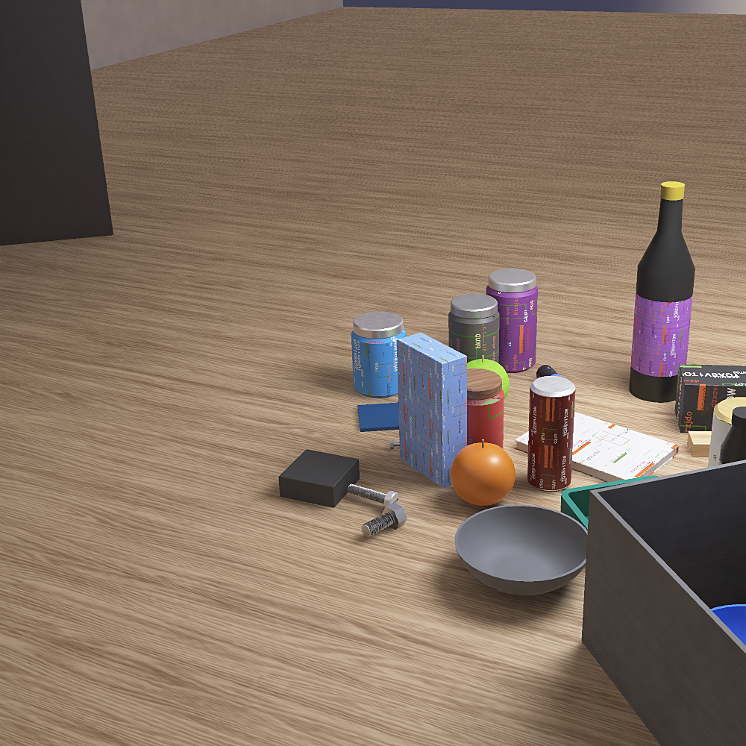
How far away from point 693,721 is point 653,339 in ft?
2.32

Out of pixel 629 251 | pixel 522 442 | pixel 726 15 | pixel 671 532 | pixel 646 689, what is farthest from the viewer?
pixel 726 15

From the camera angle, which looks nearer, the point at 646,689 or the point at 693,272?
the point at 646,689

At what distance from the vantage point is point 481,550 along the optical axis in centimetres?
118.7

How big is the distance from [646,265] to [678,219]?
7.3cm

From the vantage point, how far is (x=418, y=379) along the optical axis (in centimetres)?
131.6

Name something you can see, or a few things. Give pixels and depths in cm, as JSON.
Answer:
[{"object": "tile", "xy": [378, 417], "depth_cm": 150.2}, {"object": "box", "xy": [318, 478], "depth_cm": 130.8}]

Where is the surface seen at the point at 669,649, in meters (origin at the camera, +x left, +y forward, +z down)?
(-0.243, 0.892, 0.226)

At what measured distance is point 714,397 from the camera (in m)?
1.41

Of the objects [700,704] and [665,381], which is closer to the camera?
[700,704]

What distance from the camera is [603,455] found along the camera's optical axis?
1368mm

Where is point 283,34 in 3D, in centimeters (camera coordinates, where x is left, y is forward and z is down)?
(42.2, 516.2, -160.3)

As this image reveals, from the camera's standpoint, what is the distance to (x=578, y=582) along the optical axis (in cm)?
114.9

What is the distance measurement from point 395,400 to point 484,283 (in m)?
0.50

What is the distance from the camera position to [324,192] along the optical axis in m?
2.59

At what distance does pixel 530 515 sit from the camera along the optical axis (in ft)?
3.97

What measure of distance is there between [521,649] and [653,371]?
580 millimetres

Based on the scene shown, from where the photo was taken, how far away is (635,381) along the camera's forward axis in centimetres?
153.5
